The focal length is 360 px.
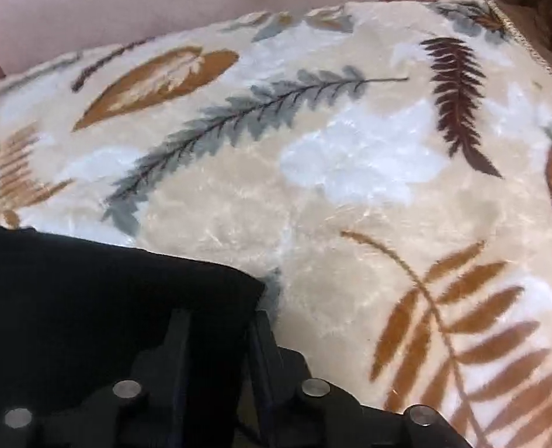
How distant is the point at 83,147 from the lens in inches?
10.24

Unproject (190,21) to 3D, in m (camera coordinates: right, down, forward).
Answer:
(-0.108, -0.282, 0.433)

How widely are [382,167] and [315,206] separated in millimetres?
51

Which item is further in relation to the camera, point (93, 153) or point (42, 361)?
point (93, 153)

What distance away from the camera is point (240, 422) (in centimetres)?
13.4

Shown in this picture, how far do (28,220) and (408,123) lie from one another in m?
0.281

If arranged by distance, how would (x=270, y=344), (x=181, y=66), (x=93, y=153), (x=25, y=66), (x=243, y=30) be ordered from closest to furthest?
(x=270, y=344) < (x=93, y=153) < (x=181, y=66) < (x=243, y=30) < (x=25, y=66)

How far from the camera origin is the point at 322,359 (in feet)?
0.482

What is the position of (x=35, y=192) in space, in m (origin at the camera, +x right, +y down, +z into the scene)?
(-0.184, -0.026, 0.233)

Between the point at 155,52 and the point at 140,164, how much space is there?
20.3cm

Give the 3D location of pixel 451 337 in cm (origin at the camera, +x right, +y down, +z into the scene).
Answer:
(8.3, 5.1, 14.7)

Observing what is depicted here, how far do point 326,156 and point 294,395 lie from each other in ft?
0.540

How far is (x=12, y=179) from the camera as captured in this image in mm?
248

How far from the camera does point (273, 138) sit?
0.237 metres

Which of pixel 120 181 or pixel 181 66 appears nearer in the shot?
pixel 120 181

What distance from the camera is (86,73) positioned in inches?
14.12

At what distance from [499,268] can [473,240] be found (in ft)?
0.071

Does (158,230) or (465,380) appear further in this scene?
(158,230)

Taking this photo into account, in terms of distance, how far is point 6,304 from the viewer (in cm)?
13.6

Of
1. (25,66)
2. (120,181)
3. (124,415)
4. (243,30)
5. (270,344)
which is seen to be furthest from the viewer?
(25,66)

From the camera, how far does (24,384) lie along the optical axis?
116 mm

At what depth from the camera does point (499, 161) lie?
8.12 inches
